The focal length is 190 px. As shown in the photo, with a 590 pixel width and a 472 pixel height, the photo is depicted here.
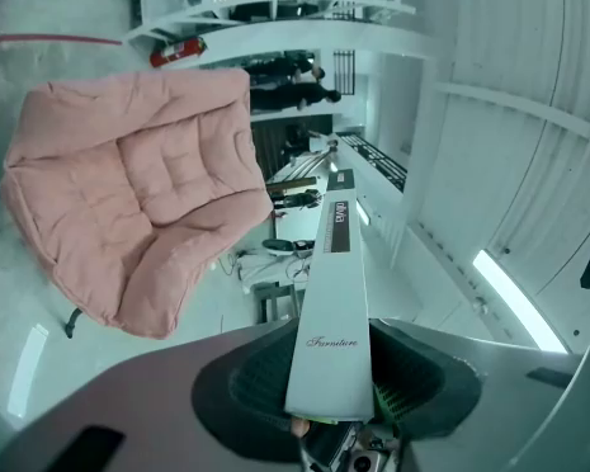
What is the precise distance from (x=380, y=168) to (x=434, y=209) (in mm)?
2386

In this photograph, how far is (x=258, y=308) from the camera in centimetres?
322.6

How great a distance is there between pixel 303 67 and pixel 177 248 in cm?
345.8

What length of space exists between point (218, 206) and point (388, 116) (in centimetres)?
508.1

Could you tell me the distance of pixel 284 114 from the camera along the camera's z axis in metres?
3.050

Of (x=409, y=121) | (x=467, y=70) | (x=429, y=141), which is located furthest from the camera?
(x=409, y=121)

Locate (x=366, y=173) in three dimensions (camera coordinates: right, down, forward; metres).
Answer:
(1.545, -1.405, 3.911)

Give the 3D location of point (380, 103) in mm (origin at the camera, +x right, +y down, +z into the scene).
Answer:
(2171, -3625, 4177)

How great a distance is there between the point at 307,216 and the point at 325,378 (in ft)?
14.761

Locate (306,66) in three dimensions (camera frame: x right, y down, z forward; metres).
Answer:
(0.067, -2.801, 2.546)

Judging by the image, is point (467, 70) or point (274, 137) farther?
point (274, 137)

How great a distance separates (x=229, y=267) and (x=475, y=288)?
3032mm

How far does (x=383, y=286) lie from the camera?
10.442 ft

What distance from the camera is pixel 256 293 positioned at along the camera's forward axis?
339.2cm

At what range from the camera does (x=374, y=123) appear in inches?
185.75

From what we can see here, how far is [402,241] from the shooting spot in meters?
2.906

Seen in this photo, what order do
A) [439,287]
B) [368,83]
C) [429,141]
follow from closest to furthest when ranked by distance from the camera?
[429,141] < [439,287] < [368,83]

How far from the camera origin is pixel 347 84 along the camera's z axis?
4351mm

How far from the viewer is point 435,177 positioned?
199.2 centimetres

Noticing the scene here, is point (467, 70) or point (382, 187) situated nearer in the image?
point (467, 70)

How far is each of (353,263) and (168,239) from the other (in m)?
0.694

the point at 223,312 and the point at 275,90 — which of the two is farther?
the point at 275,90

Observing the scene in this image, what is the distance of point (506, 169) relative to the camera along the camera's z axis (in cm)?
99.4
